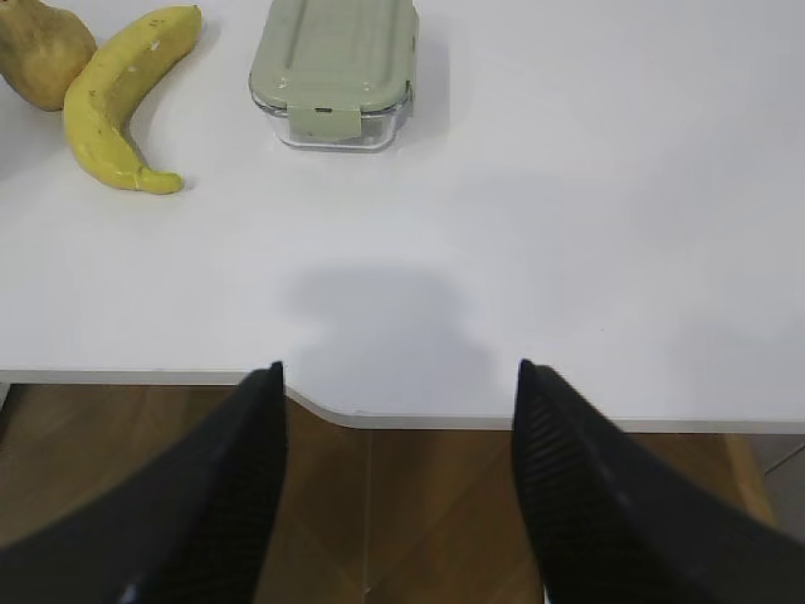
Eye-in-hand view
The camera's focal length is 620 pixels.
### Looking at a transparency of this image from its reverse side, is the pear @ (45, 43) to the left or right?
right

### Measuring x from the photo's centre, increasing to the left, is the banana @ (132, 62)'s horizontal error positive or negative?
positive

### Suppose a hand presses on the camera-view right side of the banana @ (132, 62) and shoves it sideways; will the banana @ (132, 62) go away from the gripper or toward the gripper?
away from the gripper

